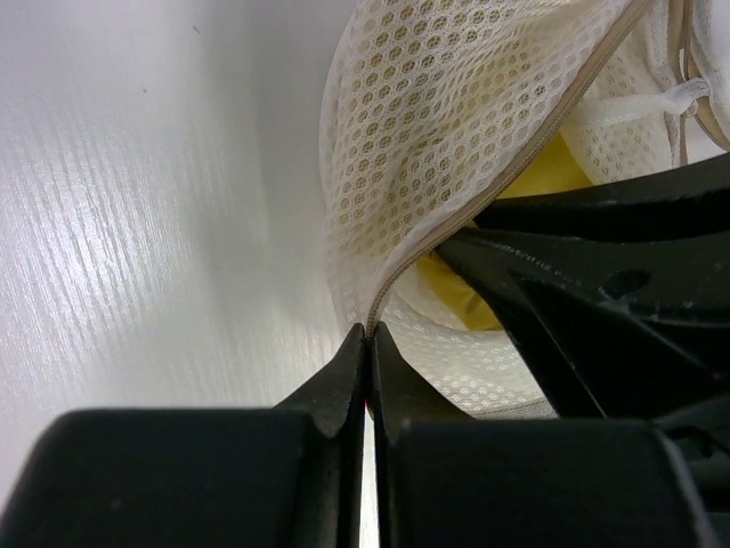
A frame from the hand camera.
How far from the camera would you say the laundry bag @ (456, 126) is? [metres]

~0.153m

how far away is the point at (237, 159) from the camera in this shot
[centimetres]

~16.0cm

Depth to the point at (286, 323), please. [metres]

~0.182m

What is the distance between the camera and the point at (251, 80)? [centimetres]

~15.6cm

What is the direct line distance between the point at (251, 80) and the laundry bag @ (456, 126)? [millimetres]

~73mm

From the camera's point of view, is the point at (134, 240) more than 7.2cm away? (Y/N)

Y

